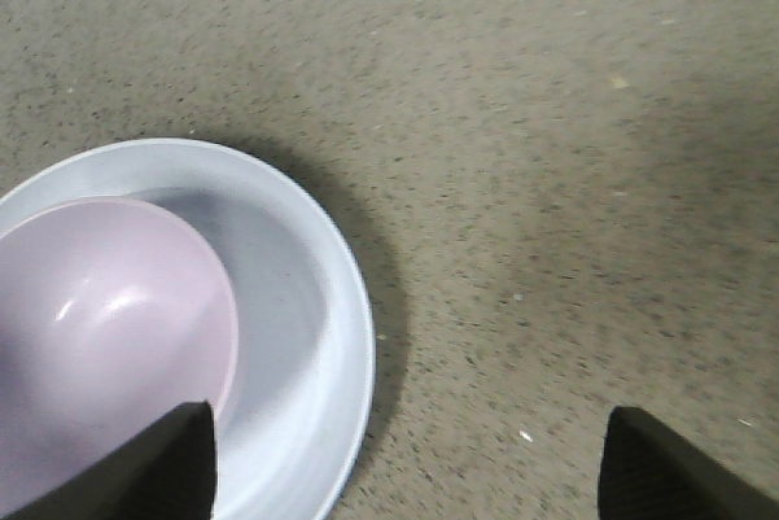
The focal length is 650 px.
lateral gap to the plate (cm)	left 5.3
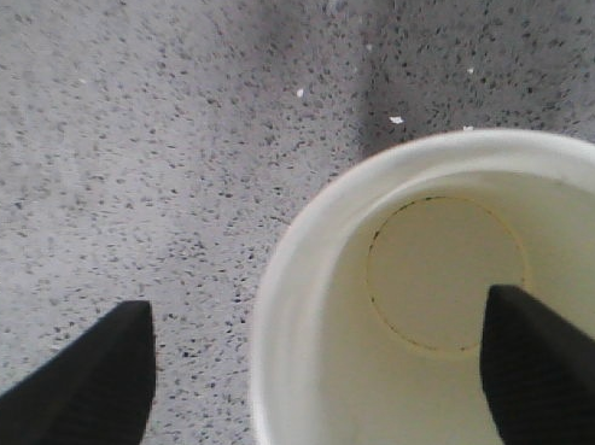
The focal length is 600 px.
lateral gap to the cup (cm)	right 1.6
